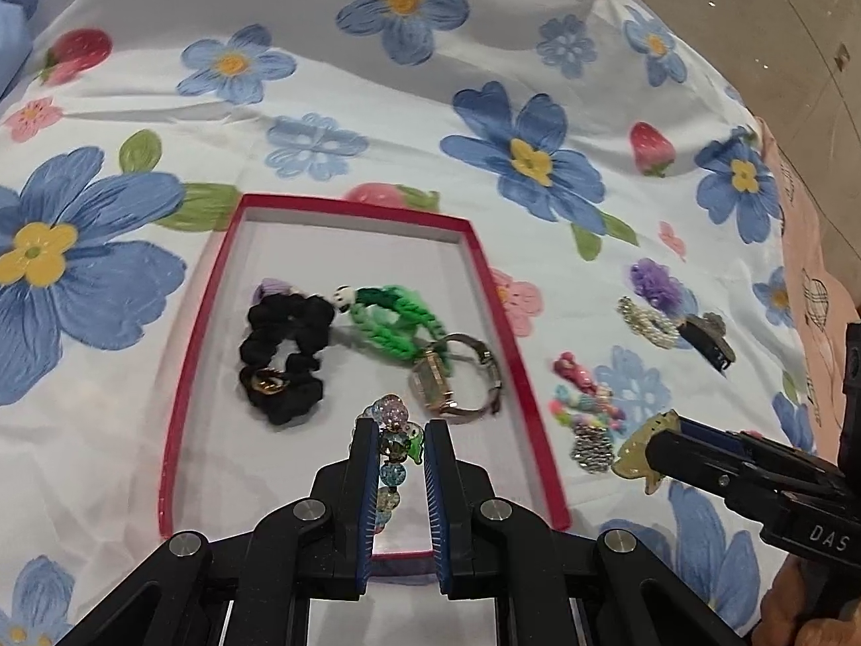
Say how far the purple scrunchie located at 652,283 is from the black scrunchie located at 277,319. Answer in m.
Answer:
The estimated distance from the black scrunchie located at 277,319 to the purple scrunchie located at 652,283 is 0.435 metres.
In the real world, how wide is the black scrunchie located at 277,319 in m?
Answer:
A gripper closing on the black scrunchie located at 277,319 needs an opening of about 0.050 metres.
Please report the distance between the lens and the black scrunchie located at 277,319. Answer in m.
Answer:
From where the picture was taken, the black scrunchie located at 277,319 is about 0.251 metres away.
